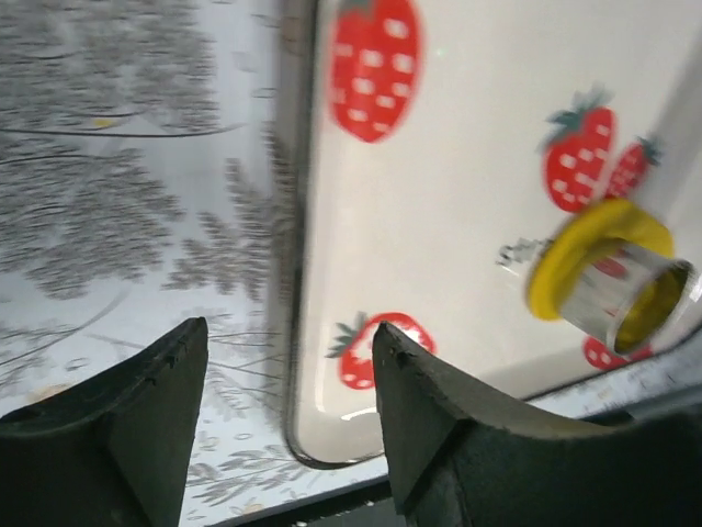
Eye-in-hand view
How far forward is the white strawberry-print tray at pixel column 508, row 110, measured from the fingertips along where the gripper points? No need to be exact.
Roughly 10 cm ahead of the tips.
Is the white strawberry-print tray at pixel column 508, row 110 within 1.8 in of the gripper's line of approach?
no
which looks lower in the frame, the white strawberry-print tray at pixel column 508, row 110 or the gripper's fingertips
In the frame, the gripper's fingertips appear lower than the white strawberry-print tray at pixel column 508, row 110.
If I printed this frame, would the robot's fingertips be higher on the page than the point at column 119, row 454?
Yes.
